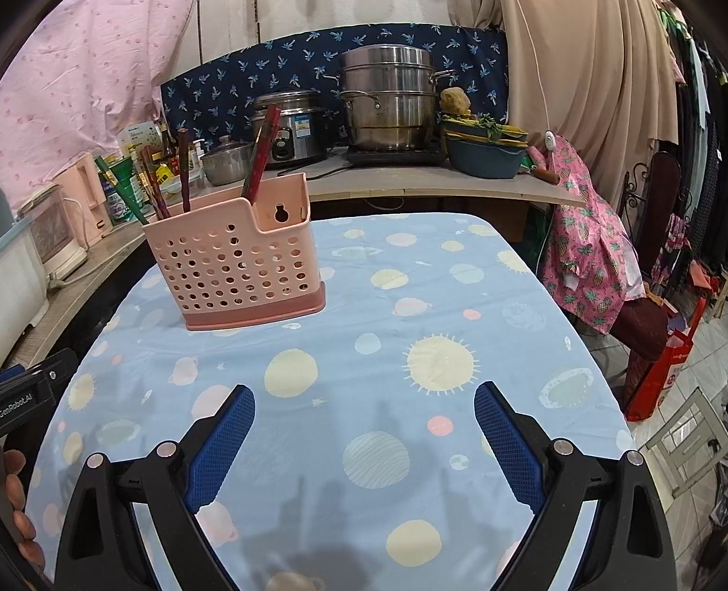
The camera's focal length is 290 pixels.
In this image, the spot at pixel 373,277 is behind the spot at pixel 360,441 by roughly seventeen centimetres.
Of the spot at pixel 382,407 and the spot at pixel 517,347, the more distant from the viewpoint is the spot at pixel 517,347.
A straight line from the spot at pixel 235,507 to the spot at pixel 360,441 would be eleven centimetres long.
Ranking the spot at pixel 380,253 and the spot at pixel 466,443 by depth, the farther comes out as the spot at pixel 380,253.
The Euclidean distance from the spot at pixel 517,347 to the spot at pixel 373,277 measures twenty centimetres.
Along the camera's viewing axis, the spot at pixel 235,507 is sixteen centimetres out.
